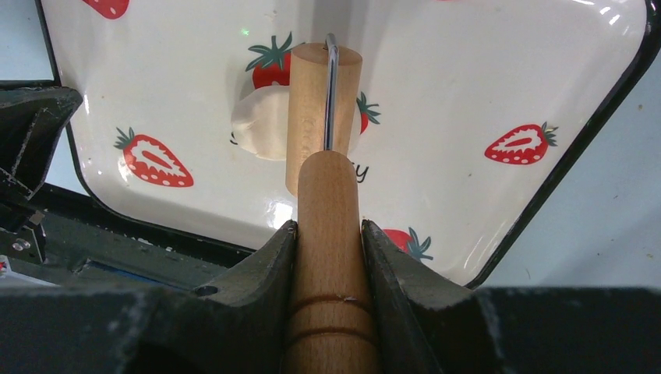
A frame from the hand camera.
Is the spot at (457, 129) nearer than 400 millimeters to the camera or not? yes
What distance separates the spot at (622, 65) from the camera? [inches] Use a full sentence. From the viewpoint of this photo, the spot at (622, 65) is 7.5 inches away.
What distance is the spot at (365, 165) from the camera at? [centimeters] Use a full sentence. The spot at (365, 165) lies at roughly 25.5 centimeters from the camera.
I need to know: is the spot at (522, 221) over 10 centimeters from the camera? yes
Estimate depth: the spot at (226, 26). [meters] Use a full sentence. Seen from the camera, the spot at (226, 26) lies at a depth of 0.211 meters.
